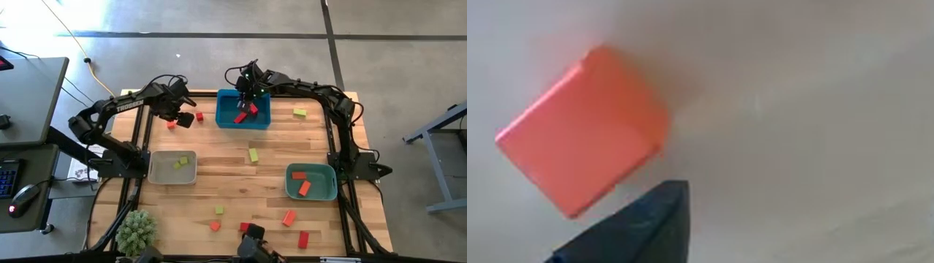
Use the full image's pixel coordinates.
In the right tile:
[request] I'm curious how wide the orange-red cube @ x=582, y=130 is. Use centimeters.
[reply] 2.8 centimeters.
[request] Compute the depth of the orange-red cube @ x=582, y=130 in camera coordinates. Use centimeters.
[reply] 14.8 centimeters.
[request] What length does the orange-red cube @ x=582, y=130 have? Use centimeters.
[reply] 4.3 centimeters.
